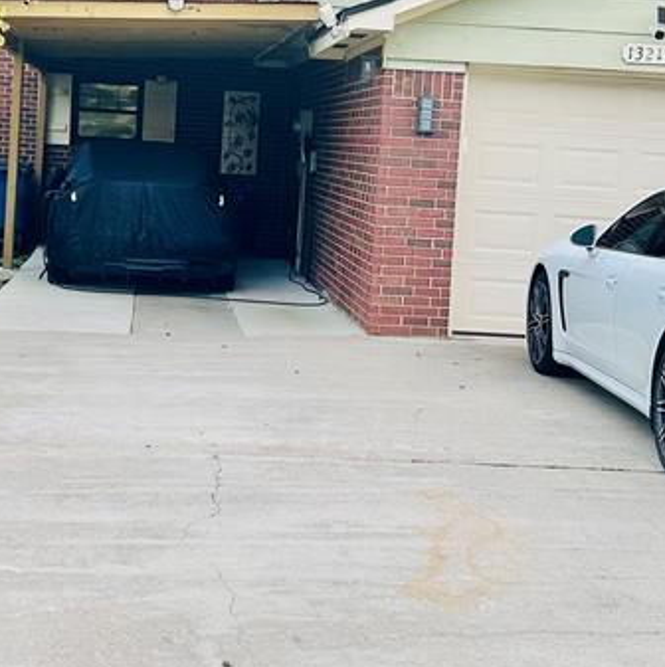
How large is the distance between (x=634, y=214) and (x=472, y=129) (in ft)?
10.4

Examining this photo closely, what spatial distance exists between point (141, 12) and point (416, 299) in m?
3.21

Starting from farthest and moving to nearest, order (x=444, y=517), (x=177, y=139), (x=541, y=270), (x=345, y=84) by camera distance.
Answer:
(x=177, y=139) → (x=345, y=84) → (x=541, y=270) → (x=444, y=517)

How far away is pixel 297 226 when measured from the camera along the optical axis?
17.7 metres

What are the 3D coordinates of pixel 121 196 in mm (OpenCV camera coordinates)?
(-1959, -1279, 13987)

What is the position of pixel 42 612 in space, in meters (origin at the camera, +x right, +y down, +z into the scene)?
(-0.95, 0.92, 5.11)

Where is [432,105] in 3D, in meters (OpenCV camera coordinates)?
(0.76, -1.74, 11.27)

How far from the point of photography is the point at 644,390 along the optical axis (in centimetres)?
789

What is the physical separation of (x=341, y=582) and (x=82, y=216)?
903cm

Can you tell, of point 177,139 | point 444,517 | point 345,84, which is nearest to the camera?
point 444,517

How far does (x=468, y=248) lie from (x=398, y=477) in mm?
4862

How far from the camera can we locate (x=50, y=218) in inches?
574

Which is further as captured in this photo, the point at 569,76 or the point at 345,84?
the point at 345,84

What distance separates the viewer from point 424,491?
6.85m

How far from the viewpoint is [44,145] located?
62.8ft

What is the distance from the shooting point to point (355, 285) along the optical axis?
41.0 ft

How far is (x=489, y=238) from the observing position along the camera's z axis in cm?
1172

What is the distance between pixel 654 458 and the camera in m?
7.85

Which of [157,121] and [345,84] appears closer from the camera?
[345,84]

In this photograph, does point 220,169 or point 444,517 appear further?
point 220,169

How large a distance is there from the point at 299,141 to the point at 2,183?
11.5 ft

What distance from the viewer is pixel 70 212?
14043 mm

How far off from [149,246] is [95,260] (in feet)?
1.64
